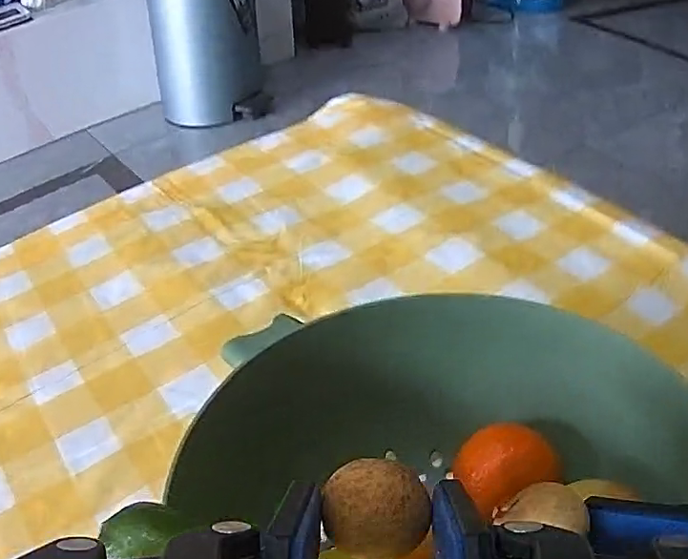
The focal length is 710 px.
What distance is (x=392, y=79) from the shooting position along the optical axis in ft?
5.96

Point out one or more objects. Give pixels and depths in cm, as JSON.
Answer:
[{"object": "round brown fruit", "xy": [375, 507], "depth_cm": 13.8}]

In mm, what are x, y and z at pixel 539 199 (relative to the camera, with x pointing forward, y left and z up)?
(505, -142, 59)

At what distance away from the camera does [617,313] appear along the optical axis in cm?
39.9

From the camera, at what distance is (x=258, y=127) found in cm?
161.2

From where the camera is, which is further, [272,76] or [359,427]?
[272,76]

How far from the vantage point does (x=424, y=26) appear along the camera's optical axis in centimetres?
214.6

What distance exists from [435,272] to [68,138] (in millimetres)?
1444

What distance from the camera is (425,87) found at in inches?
69.55

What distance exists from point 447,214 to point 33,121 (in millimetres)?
1393

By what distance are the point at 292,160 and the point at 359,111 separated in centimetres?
10.5

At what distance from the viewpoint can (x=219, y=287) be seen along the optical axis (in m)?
0.44

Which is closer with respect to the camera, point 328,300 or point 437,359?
point 437,359

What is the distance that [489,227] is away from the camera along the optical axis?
47.8cm

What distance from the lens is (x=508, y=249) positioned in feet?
1.49

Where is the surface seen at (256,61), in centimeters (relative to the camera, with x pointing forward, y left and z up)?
(161.5, 20.9, 51.3)

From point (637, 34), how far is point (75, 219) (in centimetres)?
215.0

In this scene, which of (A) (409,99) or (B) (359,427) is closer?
(B) (359,427)
